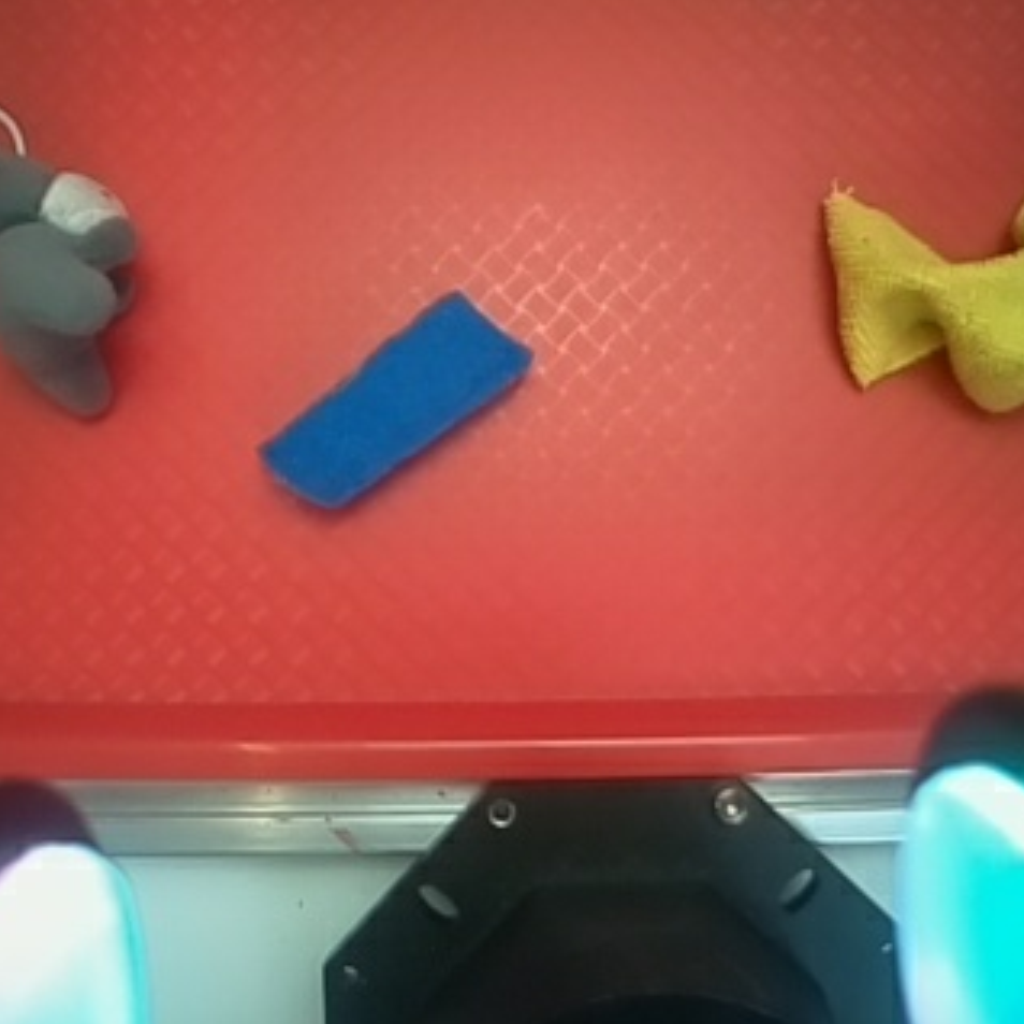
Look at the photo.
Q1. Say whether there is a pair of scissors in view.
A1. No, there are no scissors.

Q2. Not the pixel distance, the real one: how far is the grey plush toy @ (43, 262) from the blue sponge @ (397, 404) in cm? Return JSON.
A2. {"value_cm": 9.7}

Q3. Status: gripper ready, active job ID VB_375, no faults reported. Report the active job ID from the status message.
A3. The active job ID is VB_375.

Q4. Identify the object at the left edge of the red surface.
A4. It is a grey stuffed toy with a white patch, partly cut off by the frame.

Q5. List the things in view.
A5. Grey plush toy, blue rectangular piece, yellow cloth item, red textured surface, metal rail, black gripper parts

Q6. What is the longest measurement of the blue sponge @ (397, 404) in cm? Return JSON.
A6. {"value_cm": 7.1}

